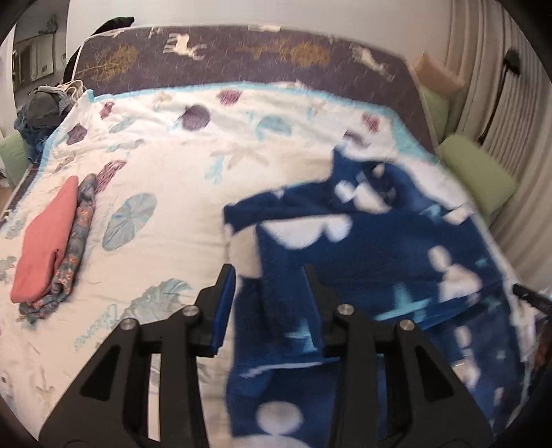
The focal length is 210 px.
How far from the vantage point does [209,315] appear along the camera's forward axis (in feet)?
0.248

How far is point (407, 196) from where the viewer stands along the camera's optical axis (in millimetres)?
272

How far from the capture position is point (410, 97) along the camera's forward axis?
2.645ft

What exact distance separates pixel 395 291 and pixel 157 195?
0.317m

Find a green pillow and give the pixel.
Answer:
[479,172]

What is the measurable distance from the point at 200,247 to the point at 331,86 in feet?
2.883

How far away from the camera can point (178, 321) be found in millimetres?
69

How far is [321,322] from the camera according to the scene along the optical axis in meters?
0.070

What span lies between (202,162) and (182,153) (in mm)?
68

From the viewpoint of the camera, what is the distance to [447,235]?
19.9cm

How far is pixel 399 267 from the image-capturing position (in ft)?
0.524

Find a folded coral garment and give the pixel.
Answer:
(47,241)

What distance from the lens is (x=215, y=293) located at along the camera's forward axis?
0.090 m

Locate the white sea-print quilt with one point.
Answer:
(172, 145)

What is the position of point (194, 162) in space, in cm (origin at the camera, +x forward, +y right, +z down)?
(34.7, -12.8, -9.7)

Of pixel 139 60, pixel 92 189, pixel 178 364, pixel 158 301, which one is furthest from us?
pixel 139 60

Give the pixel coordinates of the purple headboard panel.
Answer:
(242, 55)

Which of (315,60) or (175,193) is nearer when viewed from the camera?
(175,193)

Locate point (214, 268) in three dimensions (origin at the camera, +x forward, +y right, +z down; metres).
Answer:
(0.197, -0.051, 0.049)

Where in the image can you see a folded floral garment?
(77,238)

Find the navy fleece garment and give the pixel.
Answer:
[379, 255]

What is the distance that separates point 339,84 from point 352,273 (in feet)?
2.986

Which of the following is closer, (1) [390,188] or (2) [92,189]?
(1) [390,188]
